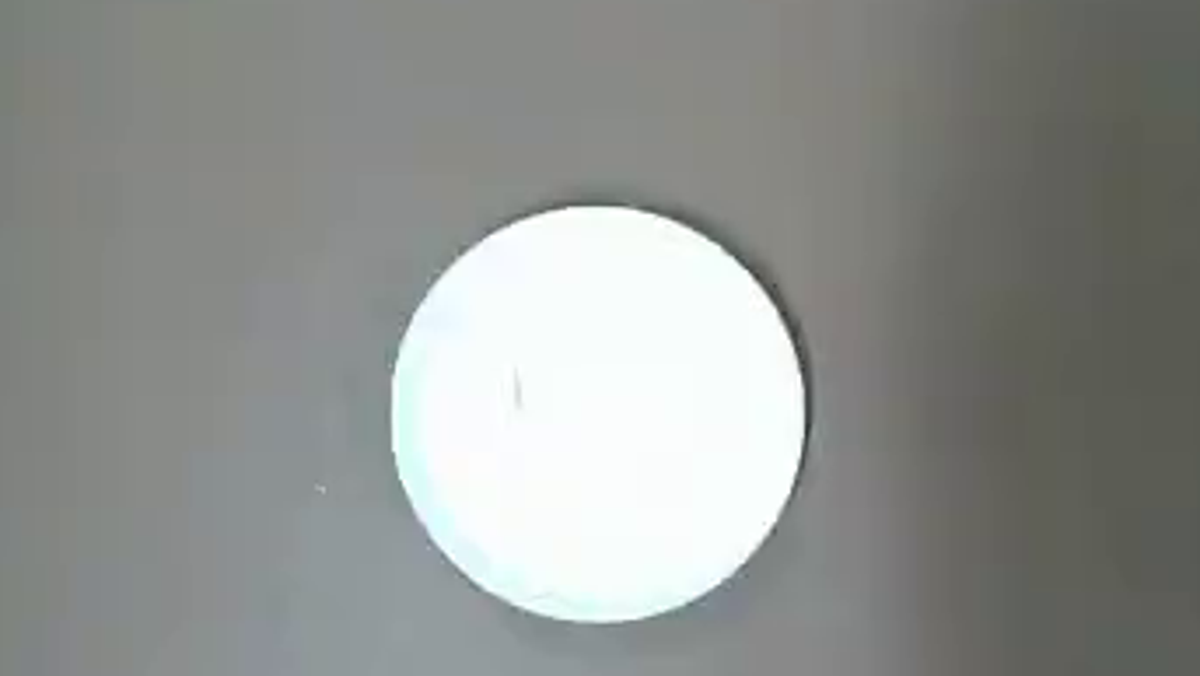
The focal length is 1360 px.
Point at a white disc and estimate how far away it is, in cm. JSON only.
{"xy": [596, 394], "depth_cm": 61.6}
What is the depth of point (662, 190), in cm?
61.4
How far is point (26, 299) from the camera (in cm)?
62.1
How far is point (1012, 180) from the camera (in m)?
0.611
